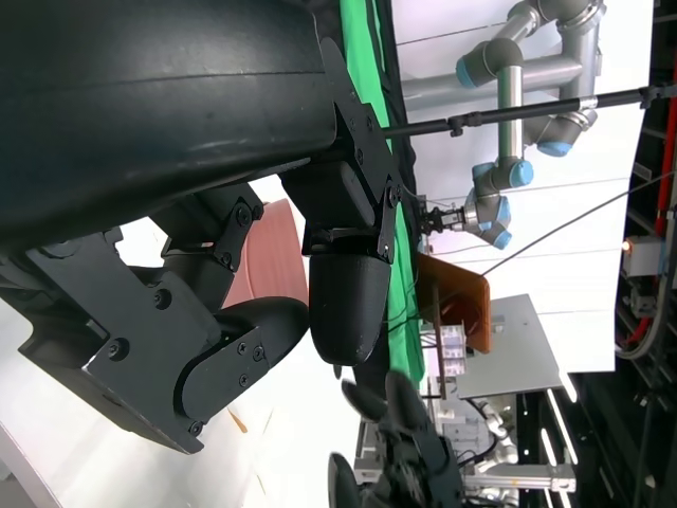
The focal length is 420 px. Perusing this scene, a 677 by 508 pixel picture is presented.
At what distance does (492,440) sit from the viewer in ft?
8.63

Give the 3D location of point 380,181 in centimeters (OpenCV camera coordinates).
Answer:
(1.2, -2.3, 13.5)

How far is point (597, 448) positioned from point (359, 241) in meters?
5.51

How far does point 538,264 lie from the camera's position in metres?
2.25

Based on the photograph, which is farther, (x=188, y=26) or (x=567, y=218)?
(x=567, y=218)

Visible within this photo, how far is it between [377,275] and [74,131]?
9.5cm

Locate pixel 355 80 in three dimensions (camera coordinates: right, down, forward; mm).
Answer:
(23, -340, 822)

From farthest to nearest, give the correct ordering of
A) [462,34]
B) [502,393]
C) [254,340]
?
1. [462,34]
2. [502,393]
3. [254,340]

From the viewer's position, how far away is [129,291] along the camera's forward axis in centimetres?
8.1

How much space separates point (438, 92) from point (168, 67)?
172.4 cm

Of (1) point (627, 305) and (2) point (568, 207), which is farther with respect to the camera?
(1) point (627, 305)

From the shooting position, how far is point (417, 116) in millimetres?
1723

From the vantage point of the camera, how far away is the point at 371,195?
0.13 meters

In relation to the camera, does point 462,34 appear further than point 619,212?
No

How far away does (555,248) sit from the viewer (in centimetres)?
218.8

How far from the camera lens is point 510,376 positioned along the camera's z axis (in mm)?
1492

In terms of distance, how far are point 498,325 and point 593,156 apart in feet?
3.08

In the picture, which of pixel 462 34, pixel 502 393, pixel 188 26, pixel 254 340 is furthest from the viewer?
pixel 462 34

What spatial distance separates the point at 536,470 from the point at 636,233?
2703 mm

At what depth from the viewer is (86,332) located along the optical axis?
0.254 ft

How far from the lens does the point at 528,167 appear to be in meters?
1.25

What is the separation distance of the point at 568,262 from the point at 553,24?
1.19 meters

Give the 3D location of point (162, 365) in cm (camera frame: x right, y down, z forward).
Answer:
(-3.8, 2.3, 8.8)
